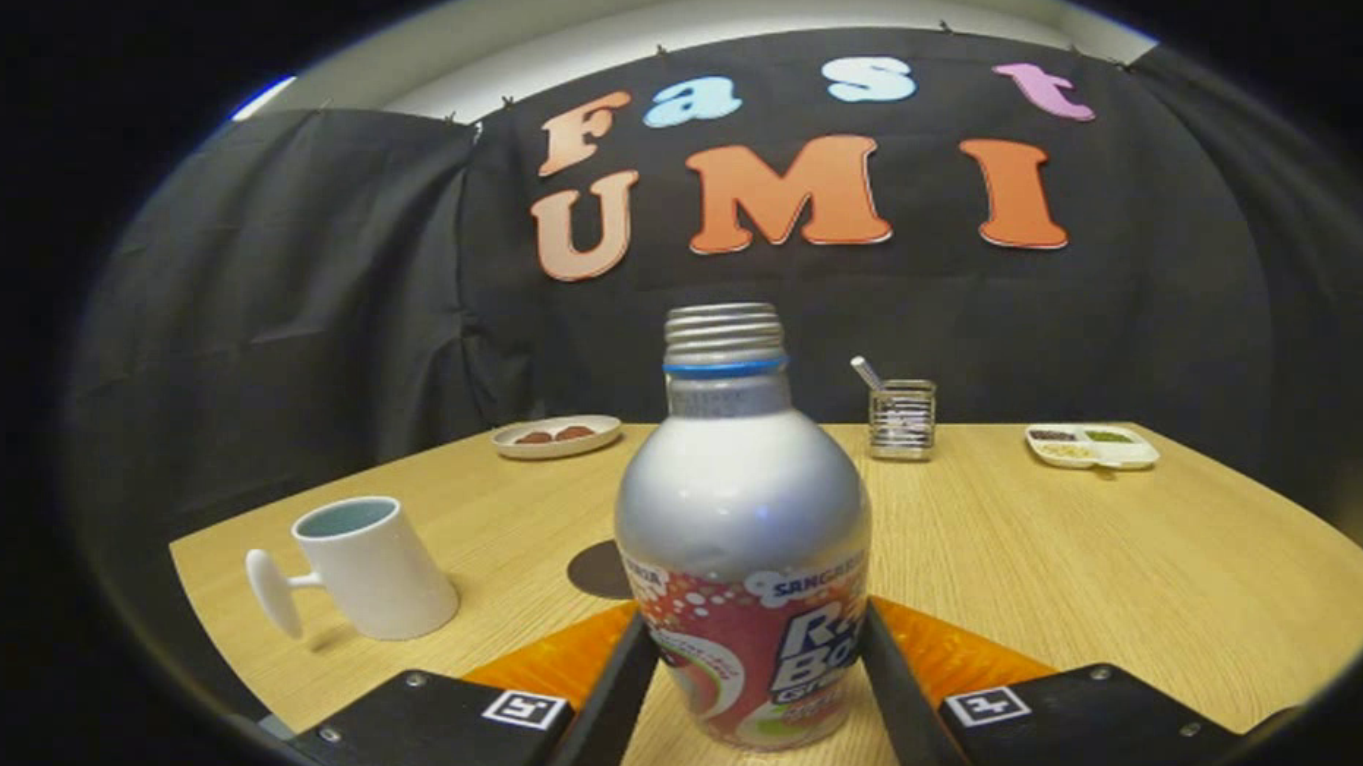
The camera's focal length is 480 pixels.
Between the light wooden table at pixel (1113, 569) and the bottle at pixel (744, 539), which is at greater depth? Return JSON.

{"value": "light wooden table"}

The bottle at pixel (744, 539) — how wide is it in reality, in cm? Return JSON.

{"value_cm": 6.0}

